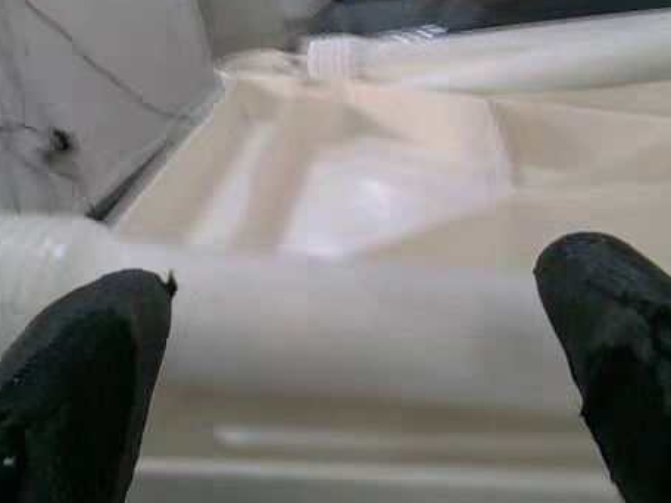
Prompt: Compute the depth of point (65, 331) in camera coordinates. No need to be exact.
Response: 7cm

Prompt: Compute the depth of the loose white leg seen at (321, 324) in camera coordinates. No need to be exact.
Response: 15cm

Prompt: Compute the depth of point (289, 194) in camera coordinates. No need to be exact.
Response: 27cm

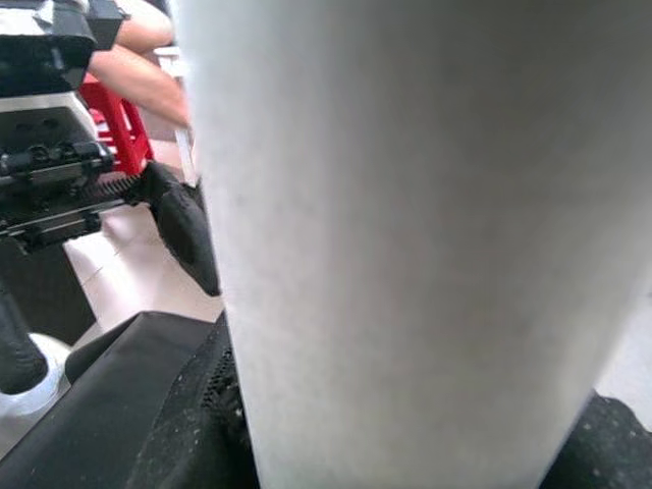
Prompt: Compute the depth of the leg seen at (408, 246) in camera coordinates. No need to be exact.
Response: 4cm

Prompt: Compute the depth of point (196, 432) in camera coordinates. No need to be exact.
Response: 6cm

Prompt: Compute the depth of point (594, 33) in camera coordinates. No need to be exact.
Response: 4cm

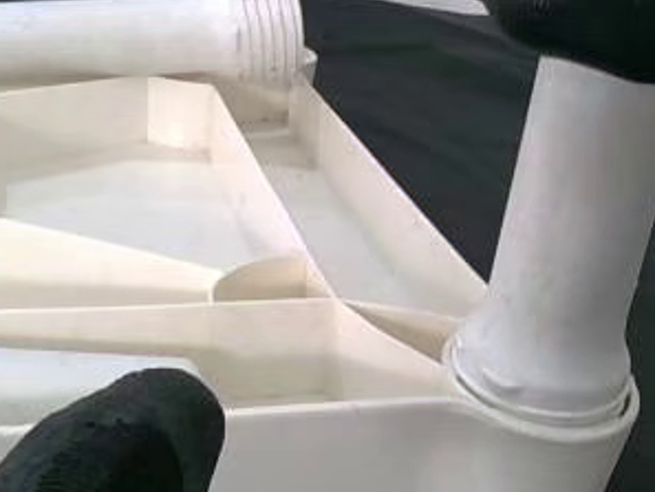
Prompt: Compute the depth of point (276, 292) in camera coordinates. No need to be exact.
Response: 25cm

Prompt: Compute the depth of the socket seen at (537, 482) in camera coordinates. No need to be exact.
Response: 22cm

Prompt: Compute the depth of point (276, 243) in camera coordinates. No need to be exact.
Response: 30cm

